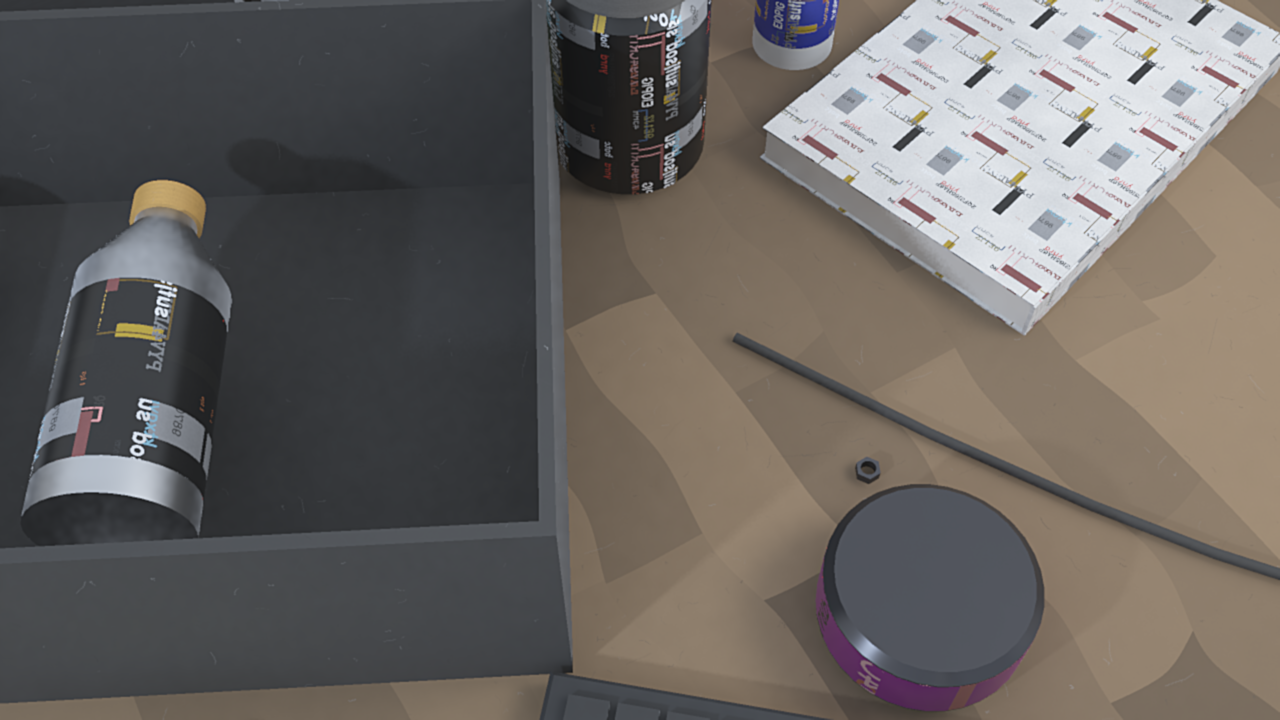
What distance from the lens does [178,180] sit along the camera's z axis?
2.158 feet

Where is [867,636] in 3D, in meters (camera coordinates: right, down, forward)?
(0.085, 0.103, 0.505)

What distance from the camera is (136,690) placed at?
1.720 feet

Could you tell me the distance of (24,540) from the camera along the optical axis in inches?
22.21

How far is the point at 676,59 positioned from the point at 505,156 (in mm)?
105

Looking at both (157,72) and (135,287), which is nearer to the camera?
(135,287)

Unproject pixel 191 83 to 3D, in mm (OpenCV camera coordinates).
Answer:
(-201, -124, 606)

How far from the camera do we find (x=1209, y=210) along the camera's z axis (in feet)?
2.184

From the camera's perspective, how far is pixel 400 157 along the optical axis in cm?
65.3

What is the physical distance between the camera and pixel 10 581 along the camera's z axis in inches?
17.34

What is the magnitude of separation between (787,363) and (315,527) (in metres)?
0.218

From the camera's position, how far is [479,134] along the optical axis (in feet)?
2.109

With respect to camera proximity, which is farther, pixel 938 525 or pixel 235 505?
pixel 235 505

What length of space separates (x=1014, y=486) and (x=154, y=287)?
1.196ft

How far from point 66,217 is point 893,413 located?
409mm

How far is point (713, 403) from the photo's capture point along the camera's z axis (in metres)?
0.604

